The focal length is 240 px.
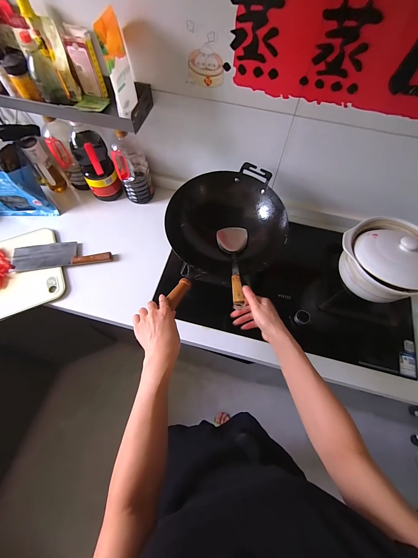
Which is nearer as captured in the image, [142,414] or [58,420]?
[142,414]

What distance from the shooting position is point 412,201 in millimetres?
839

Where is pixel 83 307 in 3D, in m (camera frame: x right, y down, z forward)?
(-0.381, 0.088, 0.752)

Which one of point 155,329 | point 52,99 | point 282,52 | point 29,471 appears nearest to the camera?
point 155,329

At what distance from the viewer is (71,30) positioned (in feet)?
1.920

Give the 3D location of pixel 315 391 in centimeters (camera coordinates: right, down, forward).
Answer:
(18.9, 19.9, 42.2)

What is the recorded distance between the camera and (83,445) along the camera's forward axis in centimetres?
143.2

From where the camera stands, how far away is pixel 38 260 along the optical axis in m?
0.784

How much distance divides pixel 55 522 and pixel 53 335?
0.987 m

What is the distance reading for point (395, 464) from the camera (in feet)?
3.986

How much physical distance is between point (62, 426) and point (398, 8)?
1.967m

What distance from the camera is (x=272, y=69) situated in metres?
0.557

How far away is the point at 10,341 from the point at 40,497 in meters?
0.850

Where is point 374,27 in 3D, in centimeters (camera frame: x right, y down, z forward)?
(31.1, -47.0, 46.3)

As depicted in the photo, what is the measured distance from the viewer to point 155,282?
0.772 m

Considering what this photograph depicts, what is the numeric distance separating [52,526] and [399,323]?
74.48 inches

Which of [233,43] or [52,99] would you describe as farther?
[52,99]

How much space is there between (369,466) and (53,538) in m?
1.766

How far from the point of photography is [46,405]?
4.276ft

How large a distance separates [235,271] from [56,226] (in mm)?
662

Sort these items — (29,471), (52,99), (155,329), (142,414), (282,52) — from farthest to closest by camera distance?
(29,471), (52,99), (282,52), (155,329), (142,414)

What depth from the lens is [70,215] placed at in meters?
0.897

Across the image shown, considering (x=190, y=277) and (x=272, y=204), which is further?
(x=272, y=204)
